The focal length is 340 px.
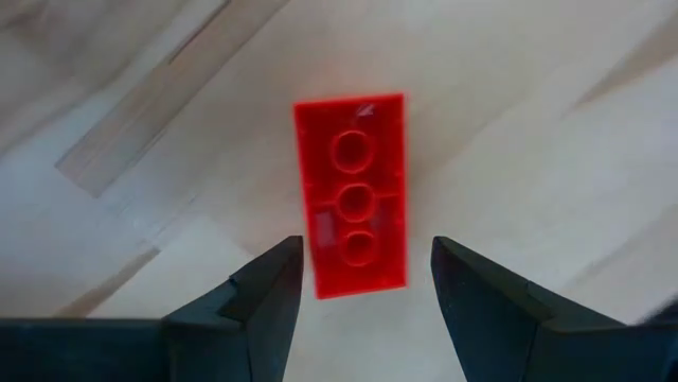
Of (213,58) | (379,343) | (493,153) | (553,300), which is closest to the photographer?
(553,300)

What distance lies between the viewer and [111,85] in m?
0.113

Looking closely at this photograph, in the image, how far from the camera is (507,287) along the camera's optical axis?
0.073 m

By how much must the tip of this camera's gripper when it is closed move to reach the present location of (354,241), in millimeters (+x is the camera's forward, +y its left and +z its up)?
(10, 6, 3)

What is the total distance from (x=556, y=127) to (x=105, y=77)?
0.169 metres

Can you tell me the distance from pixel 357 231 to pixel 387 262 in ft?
0.055

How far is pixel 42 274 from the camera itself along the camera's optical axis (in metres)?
0.133

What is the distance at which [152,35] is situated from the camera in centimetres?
11.0

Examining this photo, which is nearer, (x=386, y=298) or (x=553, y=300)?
(x=553, y=300)

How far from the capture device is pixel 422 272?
15.6cm

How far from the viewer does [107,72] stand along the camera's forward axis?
0.367 feet

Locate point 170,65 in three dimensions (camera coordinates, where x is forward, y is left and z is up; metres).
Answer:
(0.114, 0.057, 0.043)

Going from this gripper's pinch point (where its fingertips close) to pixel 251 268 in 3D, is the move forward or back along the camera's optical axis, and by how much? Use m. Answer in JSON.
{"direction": "back", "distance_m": 0.031}

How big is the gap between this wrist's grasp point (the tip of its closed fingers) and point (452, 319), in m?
0.030

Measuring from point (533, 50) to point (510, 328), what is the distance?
10.7 cm

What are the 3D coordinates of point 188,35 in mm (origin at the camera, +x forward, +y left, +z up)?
(111, 50, 52)

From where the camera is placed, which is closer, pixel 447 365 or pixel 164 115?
pixel 164 115

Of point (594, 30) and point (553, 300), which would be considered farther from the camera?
point (594, 30)

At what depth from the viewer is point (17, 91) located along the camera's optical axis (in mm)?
111

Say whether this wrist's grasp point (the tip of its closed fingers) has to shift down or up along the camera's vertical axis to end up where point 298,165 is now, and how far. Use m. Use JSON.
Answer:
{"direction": "up", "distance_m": 0.030}

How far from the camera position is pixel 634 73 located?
0.135 meters

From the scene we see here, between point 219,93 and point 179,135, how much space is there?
0.021 m

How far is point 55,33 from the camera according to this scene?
0.349ft

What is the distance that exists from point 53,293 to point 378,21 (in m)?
0.163

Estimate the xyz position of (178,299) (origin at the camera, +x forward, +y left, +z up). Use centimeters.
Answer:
(14.4, 6.9, -4.5)

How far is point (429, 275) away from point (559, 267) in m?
0.066

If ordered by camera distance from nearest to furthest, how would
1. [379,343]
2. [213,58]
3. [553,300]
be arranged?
1. [553,300]
2. [213,58]
3. [379,343]
